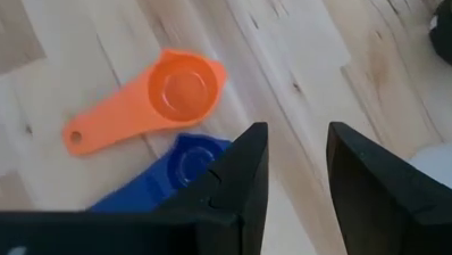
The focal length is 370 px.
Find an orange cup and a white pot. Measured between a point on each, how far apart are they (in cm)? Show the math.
Orange cup: at (167, 98), depth ≈ 30.6 cm
White pot: at (443, 161), depth ≈ 34.0 cm
Difference in the image plane ≈ 25.2 cm
Depth difference = 34.0 - 30.6 = 3.4 cm
Straight-line distance = sqrt(difference in the image plane^2 + depth difference^2) = sqrt(25.2^2 + 3.4^2) = 25.4 cm
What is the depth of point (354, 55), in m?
0.391
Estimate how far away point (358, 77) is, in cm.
38.6
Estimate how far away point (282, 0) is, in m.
0.380
